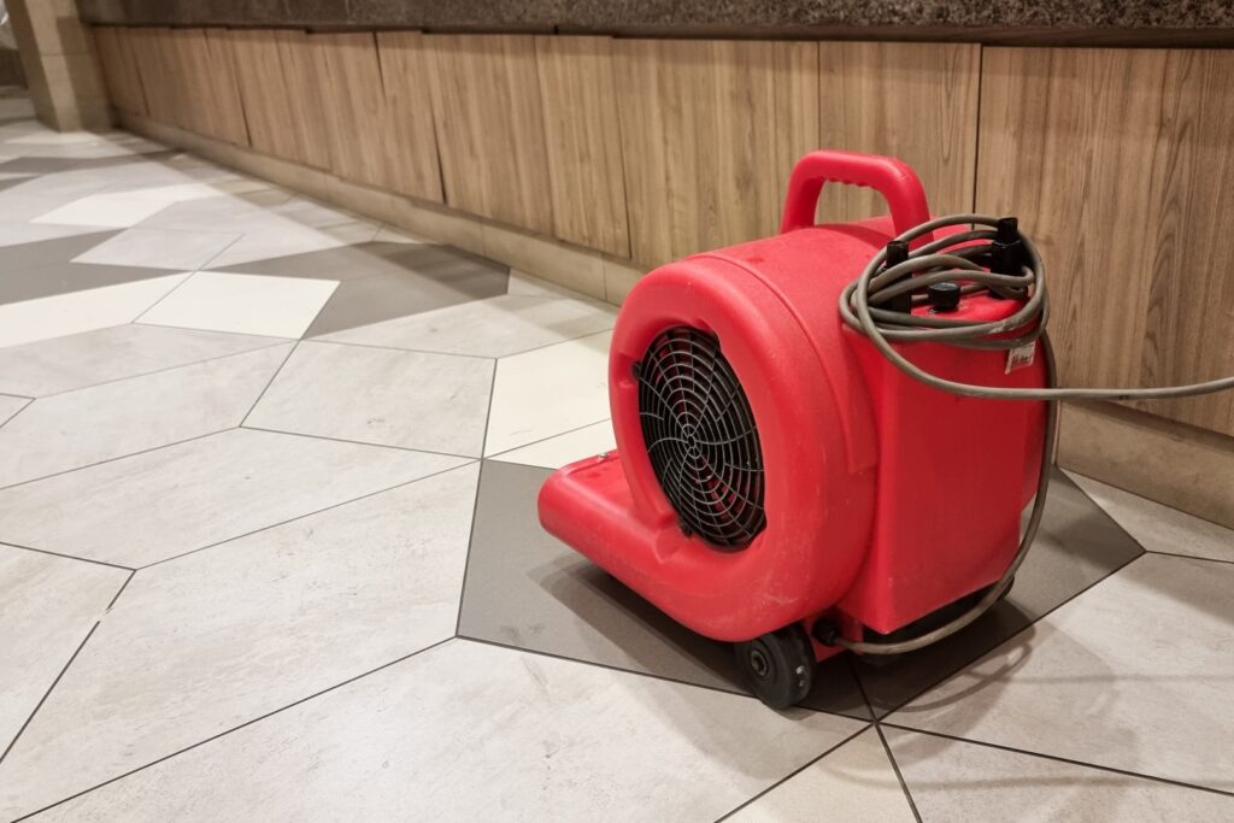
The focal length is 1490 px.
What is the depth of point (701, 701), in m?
1.366
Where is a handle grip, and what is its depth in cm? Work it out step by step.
Location: (856, 175)
Endpoints: (788, 183), (924, 193)
Apparent size = sqrt((924 - 788)^2 + (193 - 183)^2) = 136 px
Actual size: about 12.0 cm
Distance from the camera = focal length * actual size / apparent size = 1490 * 12.0 / 136 = 131.5 cm
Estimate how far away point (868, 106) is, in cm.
178.4
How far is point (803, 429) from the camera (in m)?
1.210
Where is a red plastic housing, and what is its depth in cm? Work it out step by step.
Location: (824, 438)
Endpoints: (683, 622), (924, 200)
Apparent size = sqrt((924 - 683)^2 + (622 - 200)^2) = 486 px
Actual size: about 41.6 cm
Distance from the camera = focal length * actual size / apparent size = 1490 * 41.6 / 486 = 127.5 cm
